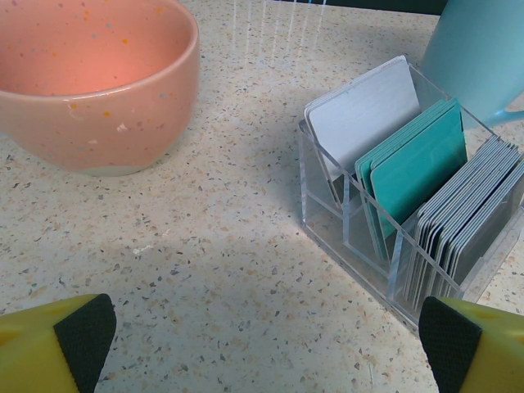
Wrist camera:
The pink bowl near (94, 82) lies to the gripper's left.
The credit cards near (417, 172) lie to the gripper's right.
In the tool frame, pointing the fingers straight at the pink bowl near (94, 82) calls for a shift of 4.7 inches left and 1.7 inches up.
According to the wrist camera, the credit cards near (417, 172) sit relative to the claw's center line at 0.4 inches up.
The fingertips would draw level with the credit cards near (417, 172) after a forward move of 3.2 inches.
